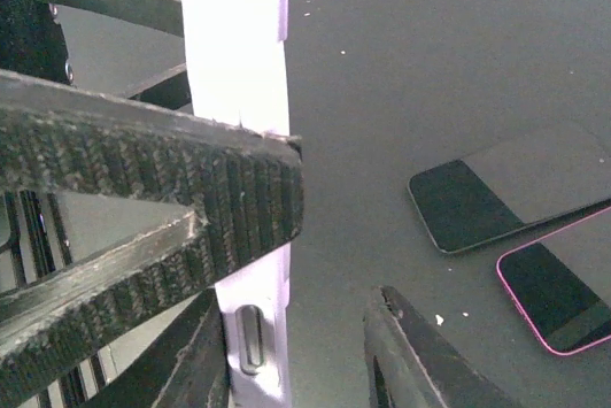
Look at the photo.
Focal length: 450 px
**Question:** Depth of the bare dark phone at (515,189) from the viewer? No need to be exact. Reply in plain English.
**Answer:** 34 cm from the camera.

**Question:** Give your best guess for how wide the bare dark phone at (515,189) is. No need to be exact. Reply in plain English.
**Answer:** Looks like 7 cm.

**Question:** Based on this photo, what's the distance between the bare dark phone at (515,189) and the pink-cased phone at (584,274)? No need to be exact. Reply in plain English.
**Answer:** I get 7 cm.

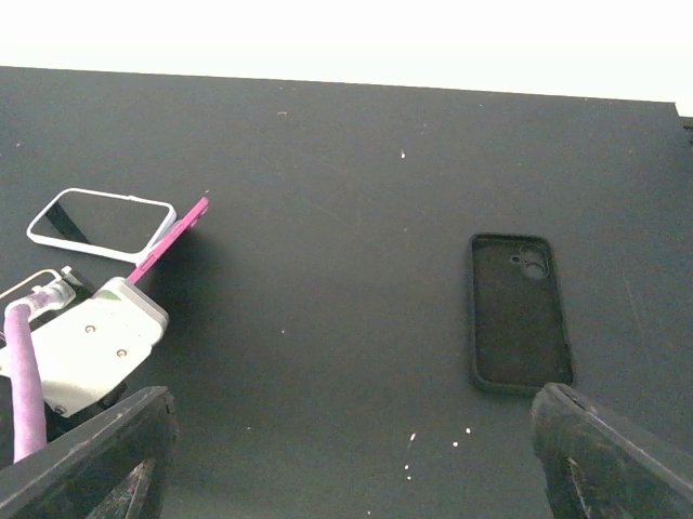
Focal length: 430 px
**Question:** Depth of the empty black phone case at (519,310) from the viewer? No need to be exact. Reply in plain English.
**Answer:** 36 cm from the camera.

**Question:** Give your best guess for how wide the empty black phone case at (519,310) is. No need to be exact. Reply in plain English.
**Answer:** Looks like 8 cm.

